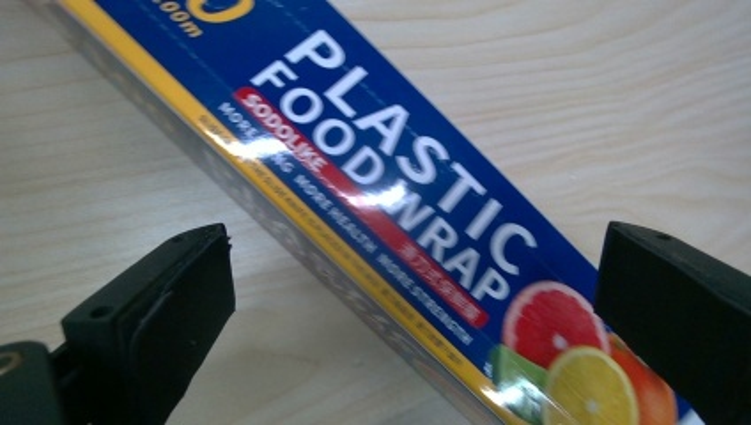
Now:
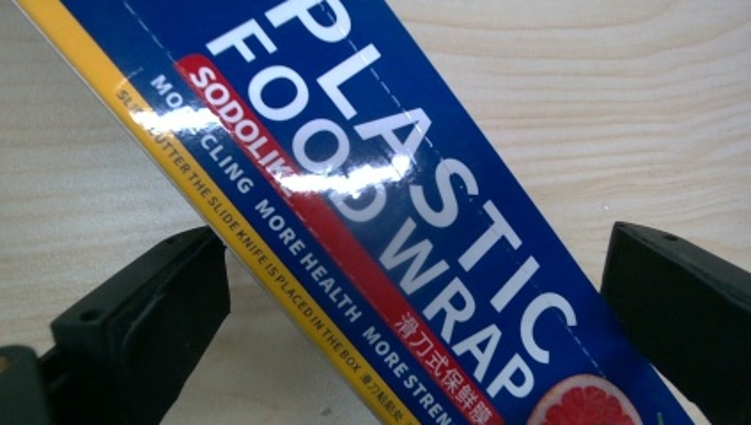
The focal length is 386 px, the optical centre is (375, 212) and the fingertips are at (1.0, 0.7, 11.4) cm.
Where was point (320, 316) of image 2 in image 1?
[347, 250]
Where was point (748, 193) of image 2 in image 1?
[701, 152]
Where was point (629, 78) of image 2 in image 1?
[576, 69]
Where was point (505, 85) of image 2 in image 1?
[471, 88]
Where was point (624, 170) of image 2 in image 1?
[584, 145]
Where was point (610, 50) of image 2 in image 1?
[555, 49]
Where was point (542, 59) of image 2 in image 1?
[499, 63]
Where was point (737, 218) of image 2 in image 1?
[692, 174]
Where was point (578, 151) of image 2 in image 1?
[541, 133]
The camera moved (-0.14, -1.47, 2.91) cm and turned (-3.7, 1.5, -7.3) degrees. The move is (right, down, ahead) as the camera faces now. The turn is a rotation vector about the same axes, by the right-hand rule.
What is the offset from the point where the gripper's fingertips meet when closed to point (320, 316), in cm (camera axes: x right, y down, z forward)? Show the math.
Same point in image 1: (347, 250)
Lens distortion: small
Corrected for the turn = (347, 250) rotated by (3.7, -1.5, 7.3) degrees = (334, 221)
Parallax in y = 221 − 316 = -95 px
Pixels from centre = 221 − 212 = 9 px
Depth = (focal length × move down − pixels from centre × move ahead) / parallax = (386 × (-1.47) − 9 × 2.91) / (-95) = (-567.42 − 26.19) / (-95) = -593.61 / (-95) = 6.2 cm
Right of the camera = (x − centre x) × depth / focal length = (320 − 375) × 6.2 / 386 = -0.9 cm
Down from the camera = (y − centre y) × depth / focal length = (316 − 212) × 6.2 / 386 = 1.7 cm
From the fingertips = (right, down, depth) − fingertips = (-0.9, 1.7, 6.2) − (1.0, 0.7, 11.4) = (-1.9, 1.0, -5.2) cm
Is that point where the fingertips would close? no
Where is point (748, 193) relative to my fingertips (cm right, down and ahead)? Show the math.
Same point in image 1: (701, 152)
Lens distortion: small
Corrected for the turn = (701, 152) rotated by (3.7, -1.5, 7.3) degrees = (693, 169)
Parallax in x = 693 − 748 = -55 px
Pixels from centre = 693 − 375 = 318 px
Depth = (focal length × move right − pixels from centre × move ahead) / parallax = (386 × (-0.14) − 318 × 2.91) / (-55) = (-54.04 − 925.38) / (-55) = -979.42 / (-55) = 17.8 cm
Right of the camera ≈ 17.4 cm
Down from the camera ≈ -0.9 cm
From the fingertips = (right, down, depth) − fingertips = (17.4, -0.9, 17.8) − (1.0, 0.7, 11.4) = (16.4, -1.6, 6.4) cm
Is that point where the fingertips would close? no
